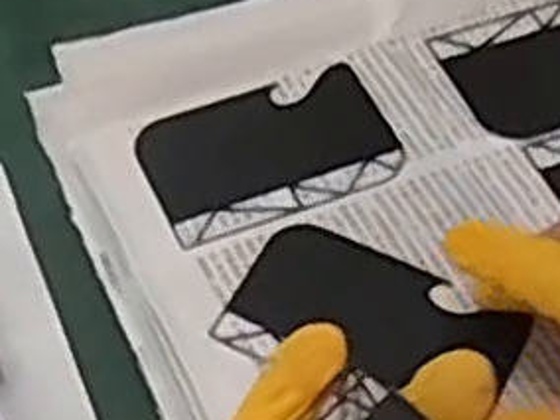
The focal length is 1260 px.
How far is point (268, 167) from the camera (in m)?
0.427
